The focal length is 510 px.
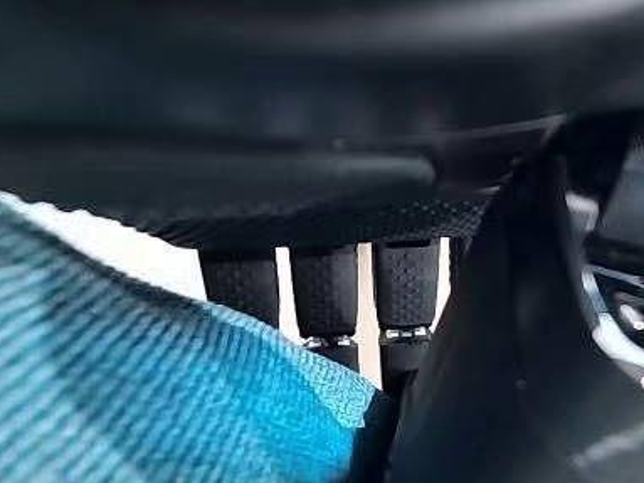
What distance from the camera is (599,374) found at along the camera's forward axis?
45 millimetres

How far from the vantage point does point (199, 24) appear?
0.049 meters

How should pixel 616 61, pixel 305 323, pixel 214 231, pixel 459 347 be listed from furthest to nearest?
pixel 305 323 → pixel 214 231 → pixel 459 347 → pixel 616 61

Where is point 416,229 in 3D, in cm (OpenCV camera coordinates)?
(1.9, -0.2, 10.0)

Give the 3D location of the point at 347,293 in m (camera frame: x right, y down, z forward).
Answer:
(0.007, 0.015, 0.143)

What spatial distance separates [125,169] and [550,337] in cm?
5.5

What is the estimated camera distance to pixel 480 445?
6.0cm

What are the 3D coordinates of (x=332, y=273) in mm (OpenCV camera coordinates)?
(3, 9, 138)

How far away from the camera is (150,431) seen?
0.066 m

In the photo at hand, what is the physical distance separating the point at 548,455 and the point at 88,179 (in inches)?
2.60

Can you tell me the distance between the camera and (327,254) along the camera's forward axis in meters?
0.134

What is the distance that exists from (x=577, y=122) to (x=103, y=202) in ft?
0.206

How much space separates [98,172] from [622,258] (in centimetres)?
6.5

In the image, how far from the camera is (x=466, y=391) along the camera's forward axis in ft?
0.209

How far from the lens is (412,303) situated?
15.0cm

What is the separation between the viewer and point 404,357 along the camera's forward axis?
0.148 m

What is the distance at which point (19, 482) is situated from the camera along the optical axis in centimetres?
5.2

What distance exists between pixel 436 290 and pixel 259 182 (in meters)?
0.090

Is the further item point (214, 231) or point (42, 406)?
point (214, 231)

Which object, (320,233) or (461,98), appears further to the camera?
(320,233)

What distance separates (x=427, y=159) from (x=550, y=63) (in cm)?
2.1

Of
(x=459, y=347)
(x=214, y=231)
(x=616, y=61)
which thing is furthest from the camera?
(x=214, y=231)
